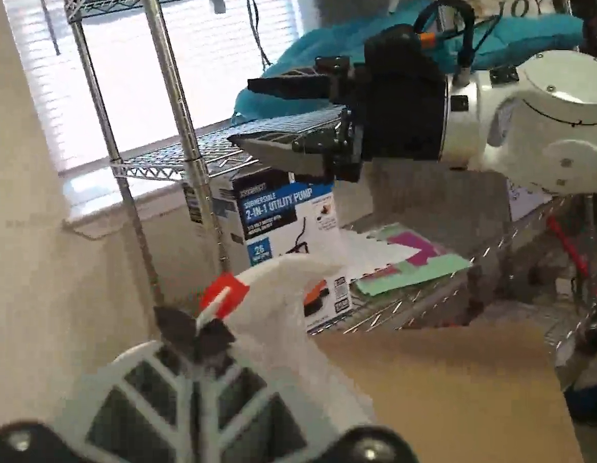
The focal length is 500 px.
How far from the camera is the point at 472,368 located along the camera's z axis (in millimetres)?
494

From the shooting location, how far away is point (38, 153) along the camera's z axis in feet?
3.446

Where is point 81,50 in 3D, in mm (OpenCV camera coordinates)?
(-471, -406, 1014)

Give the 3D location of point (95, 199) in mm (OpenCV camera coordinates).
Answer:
(-498, -78, 1173)

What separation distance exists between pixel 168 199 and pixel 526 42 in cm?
97.0

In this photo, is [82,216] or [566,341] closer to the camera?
[82,216]

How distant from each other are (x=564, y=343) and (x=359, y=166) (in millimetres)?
1578

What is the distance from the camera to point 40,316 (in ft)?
3.648

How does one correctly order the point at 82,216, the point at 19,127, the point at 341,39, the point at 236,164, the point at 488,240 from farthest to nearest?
1. the point at 488,240
2. the point at 341,39
3. the point at 82,216
4. the point at 19,127
5. the point at 236,164

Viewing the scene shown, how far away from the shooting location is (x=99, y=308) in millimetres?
1196

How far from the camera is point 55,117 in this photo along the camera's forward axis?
1.116 meters

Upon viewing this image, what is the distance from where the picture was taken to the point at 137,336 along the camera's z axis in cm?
126.6

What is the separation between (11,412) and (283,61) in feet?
3.881

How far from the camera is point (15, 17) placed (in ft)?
3.335

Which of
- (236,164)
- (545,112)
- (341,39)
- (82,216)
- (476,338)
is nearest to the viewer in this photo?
(545,112)

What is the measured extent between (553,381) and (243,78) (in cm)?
121.3

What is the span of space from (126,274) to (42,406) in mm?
402

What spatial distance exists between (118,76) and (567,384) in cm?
160.8

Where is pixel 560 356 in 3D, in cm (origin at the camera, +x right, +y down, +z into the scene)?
(86.3, 40.8, 167.6)

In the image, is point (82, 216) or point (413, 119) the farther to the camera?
point (82, 216)

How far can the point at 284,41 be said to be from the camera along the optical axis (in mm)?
1501

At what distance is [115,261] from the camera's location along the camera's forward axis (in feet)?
3.942
